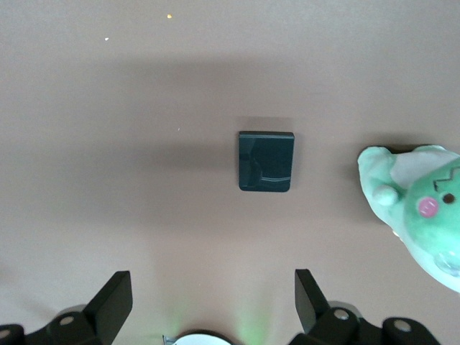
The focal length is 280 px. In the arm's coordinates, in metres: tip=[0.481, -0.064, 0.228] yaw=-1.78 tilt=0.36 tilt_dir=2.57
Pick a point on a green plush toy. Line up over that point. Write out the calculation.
Green plush toy: pixel (411, 188)
Where the gripper would land: (243, 145)
Gap right in the image: about 0.164 m
Gap up in the image: about -0.001 m
Image right, in the arm's axes = (cos(yaw), sin(yaw)) = (cos(-1.78), sin(-1.78)) = (-0.208, -0.978)
Image up, in the arm's axes = (-sin(yaw), cos(yaw)) = (0.978, -0.208)
Move = gap right * image right + gap up * image up = 0.164 * (-0.208, -0.978) + (-0.001) * (0.978, -0.208) = (-0.035, -0.160) m
Target = tip + move = (0.481, -0.064) + (-0.035, -0.160) = (0.446, -0.224) m
Length of the move = sqrt((-0.035)^2 + (-0.160)^2) = 0.164 m
Already lined up (within 0.02 m)? 0.164 >= 0.02, so no
